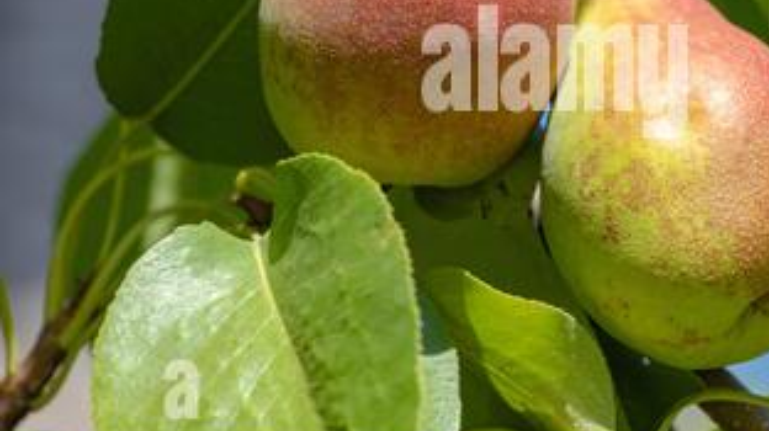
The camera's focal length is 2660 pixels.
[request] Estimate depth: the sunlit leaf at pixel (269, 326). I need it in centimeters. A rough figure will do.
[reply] Approximately 47 cm
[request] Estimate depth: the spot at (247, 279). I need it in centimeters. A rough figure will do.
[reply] Approximately 49 cm
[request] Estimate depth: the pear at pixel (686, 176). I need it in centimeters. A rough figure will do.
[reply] Approximately 50 cm
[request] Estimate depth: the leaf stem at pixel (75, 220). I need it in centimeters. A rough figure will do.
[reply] Approximately 59 cm
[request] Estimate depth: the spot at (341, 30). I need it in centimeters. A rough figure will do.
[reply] Approximately 51 cm
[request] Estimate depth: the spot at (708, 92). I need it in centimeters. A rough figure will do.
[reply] Approximately 51 cm
